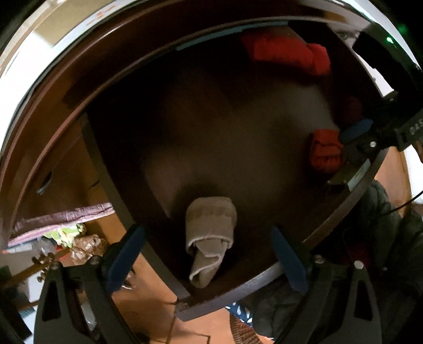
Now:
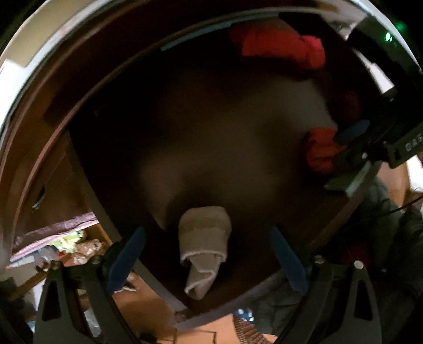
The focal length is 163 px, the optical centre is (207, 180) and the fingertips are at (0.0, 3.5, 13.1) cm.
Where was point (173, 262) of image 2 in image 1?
[178, 251]
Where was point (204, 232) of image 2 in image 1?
[211, 218]
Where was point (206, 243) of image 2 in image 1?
[213, 229]
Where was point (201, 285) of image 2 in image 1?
[206, 271]
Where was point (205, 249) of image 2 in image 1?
[212, 234]
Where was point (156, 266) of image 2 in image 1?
[162, 249]
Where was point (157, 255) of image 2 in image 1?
[164, 240]
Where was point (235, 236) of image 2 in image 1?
[237, 233]
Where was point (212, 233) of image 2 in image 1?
[220, 220]
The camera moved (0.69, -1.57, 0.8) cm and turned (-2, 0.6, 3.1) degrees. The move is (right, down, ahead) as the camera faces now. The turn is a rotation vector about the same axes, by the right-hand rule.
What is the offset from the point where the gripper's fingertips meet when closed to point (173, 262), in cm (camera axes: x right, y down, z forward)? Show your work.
Same point in image 1: (178, 251)
Lens distortion: too large to triangulate
Depth by eye ≈ 14.6 cm
Right of the camera ≈ -3.4 cm
Down from the camera ≈ 8.2 cm
From the fingertips = (right, down, depth) - fingertips = (-3.4, 8.2, 14.6) - (0.0, 3.5, 13.1) = (-3.4, 4.7, 1.5) cm
Between the fingers? no
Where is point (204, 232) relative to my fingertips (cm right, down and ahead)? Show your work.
Same point in image 1: (211, 218)
Lens distortion: small
Corrected for the turn = (211, 218) rotated by (2, -0.6, -3.1) degrees = (211, 212)
Disparity in y = 212 - 232 = -20 px
Pixels from centre = 212 - 180 = 32 px
Depth = (focal length * move down - pixels from centre * move ahead) / disparity = (163 * (-1.57) - 32 * 0.8) / (-20) = (-255.91 - 25.6) / (-20) = -281.51 / (-20) = 14.1 cm
Right of the camera ≈ -0.3 cm
Down from the camera ≈ 4.7 cm
From the fingertips = (right, down, depth) - fingertips = (-0.3, 4.7, 14.1) - (0.0, 3.5, 13.1) = (-0.3, 1.2, 1.0) cm
Between the fingers? maybe
